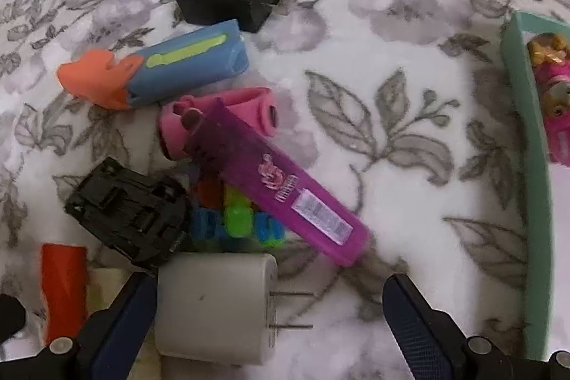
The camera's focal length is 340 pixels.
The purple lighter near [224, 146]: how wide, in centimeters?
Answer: 1.9 cm
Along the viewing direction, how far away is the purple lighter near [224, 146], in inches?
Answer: 4.1 in
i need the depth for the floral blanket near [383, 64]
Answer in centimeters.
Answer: 16.2 cm
